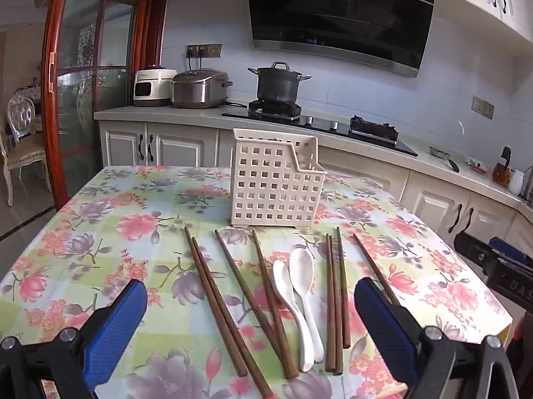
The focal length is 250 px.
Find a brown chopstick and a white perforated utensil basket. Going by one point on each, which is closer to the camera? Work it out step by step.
Brown chopstick: pixel (287, 359), depth ≈ 20.6 cm
White perforated utensil basket: pixel (277, 175), depth ≈ 38.0 cm
Comparison: 20.6 < 38.0
Answer: brown chopstick
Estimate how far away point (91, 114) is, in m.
1.267
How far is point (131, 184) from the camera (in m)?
0.532
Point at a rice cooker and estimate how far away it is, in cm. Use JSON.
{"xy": [151, 81], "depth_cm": 118.2}
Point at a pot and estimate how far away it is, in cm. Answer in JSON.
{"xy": [277, 85], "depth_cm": 100.7}
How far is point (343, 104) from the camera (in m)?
1.253
